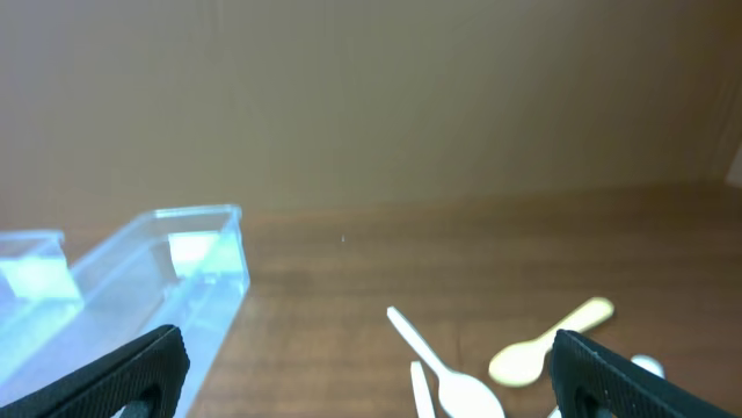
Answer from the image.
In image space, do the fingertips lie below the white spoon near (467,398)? no
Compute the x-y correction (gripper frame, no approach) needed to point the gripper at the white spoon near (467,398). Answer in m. 0.079 m to the right; 0.192 m down
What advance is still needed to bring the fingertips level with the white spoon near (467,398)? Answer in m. about 0.138 m
